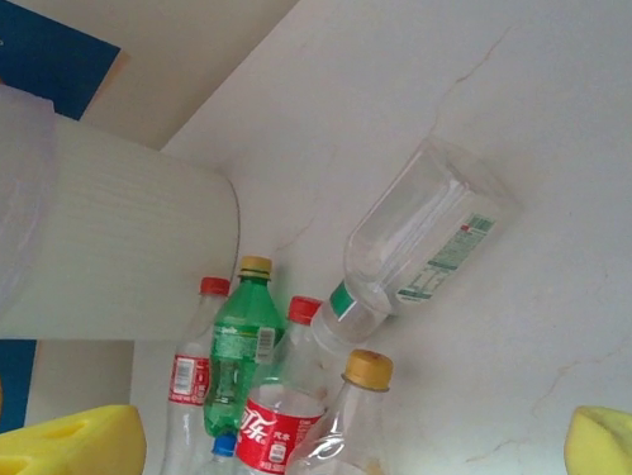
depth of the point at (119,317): 0.52 meters
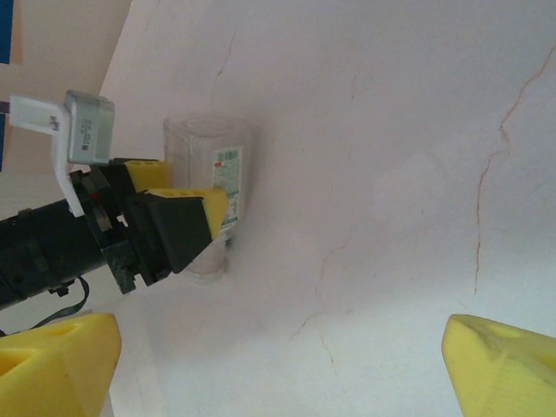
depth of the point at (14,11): 0.46 meters
